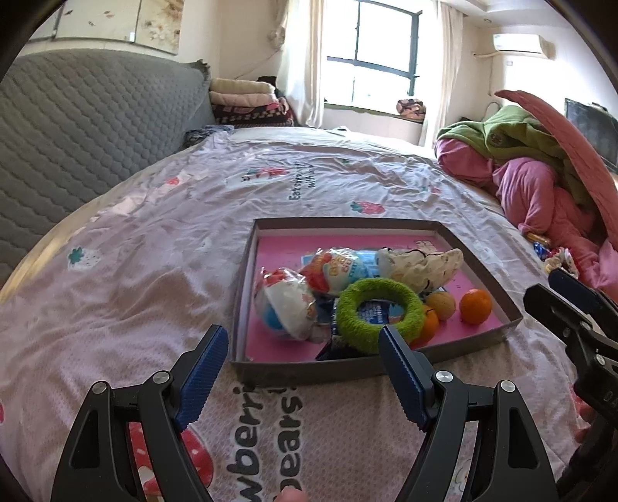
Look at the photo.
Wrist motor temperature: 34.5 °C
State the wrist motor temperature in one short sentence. The wrist motor temperature is 34.5 °C.
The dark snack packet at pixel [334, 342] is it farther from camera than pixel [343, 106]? no
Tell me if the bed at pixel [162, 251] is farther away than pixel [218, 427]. yes
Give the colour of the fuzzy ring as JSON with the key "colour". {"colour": "green"}
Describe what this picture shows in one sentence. A shallow tray with a pink base, holding wrapped packets, round orange items and a fuzzy green ring, sits on a bed in a bright room, with black gripper fingers in the foreground.
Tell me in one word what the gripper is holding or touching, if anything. Nothing
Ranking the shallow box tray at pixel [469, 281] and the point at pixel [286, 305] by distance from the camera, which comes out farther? the shallow box tray
